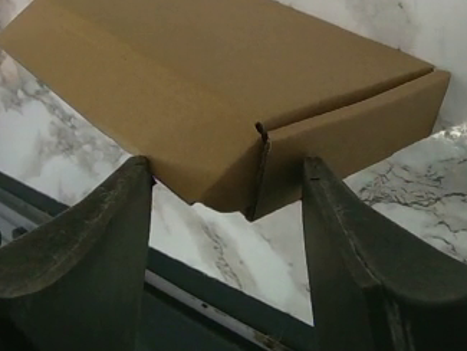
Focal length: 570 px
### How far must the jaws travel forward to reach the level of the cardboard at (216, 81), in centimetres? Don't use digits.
two centimetres

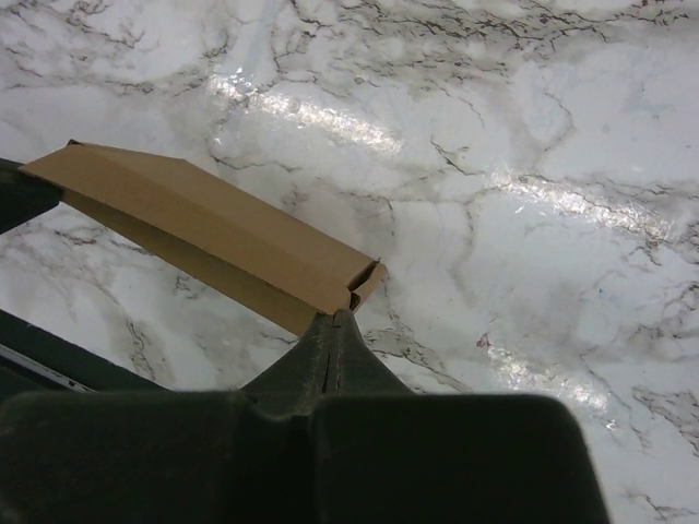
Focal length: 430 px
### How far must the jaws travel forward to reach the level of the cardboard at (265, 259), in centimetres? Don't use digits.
two centimetres

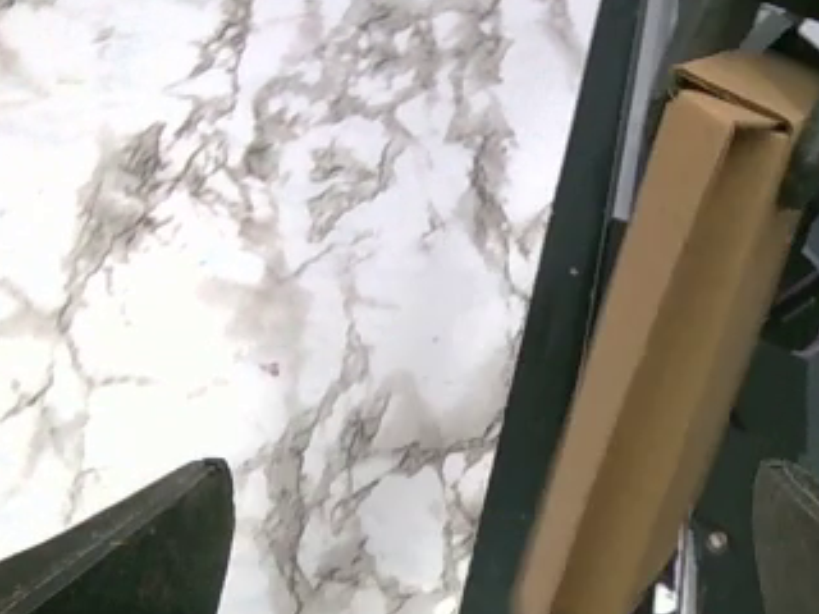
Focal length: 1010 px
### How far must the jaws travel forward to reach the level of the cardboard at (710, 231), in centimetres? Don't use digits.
seven centimetres

